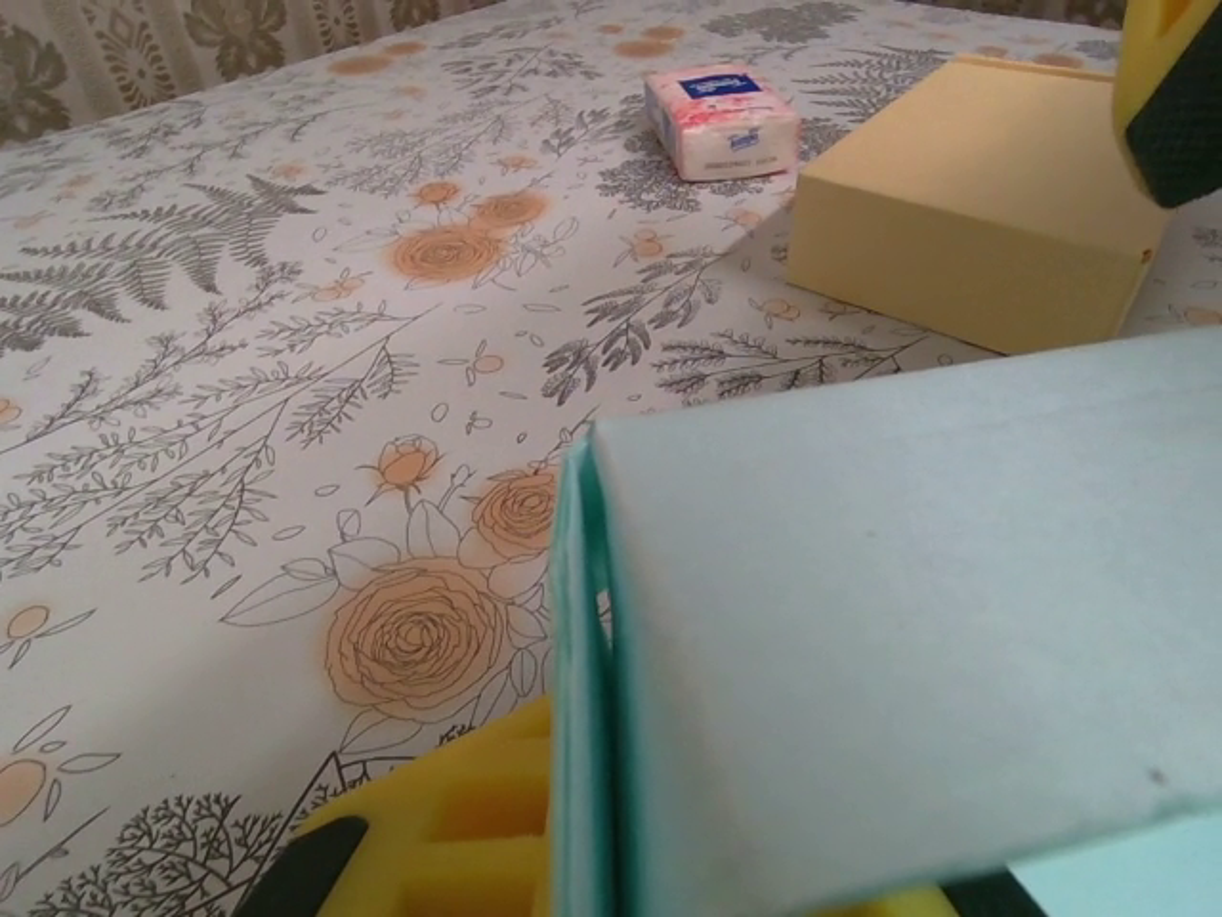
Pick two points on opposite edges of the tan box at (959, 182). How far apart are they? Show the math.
Physical span ≈ 10.3 cm
Opposite edges: (839, 143), (1158, 248)
Span in pixels = √((1158 - 839)² + (248 - 143)²) = 336 px
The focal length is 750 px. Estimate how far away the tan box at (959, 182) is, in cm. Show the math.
Depth = focal length × physical span / span in pixels = 750 × 10.3 / 336 = 23.0 cm
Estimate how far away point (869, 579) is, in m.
0.053
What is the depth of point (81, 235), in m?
0.304
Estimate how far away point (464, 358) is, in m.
0.236
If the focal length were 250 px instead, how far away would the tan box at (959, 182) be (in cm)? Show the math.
Depth = focal length × physical span / span in pixels = 250 × 10.3 / 336 = 7.7 cm
